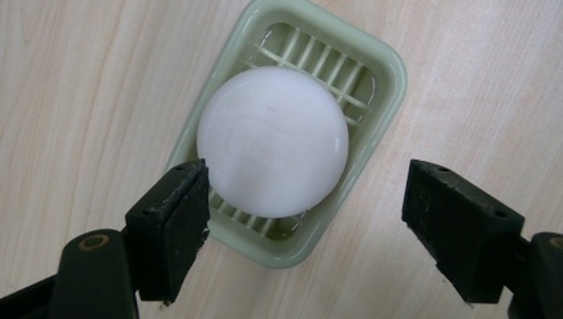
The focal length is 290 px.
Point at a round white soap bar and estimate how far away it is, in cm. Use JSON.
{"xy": [272, 130], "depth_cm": 11.4}
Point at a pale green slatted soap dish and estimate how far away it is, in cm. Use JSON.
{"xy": [288, 35], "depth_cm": 15.5}
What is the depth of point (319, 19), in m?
0.138
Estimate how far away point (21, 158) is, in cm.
18.4
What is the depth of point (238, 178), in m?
0.118
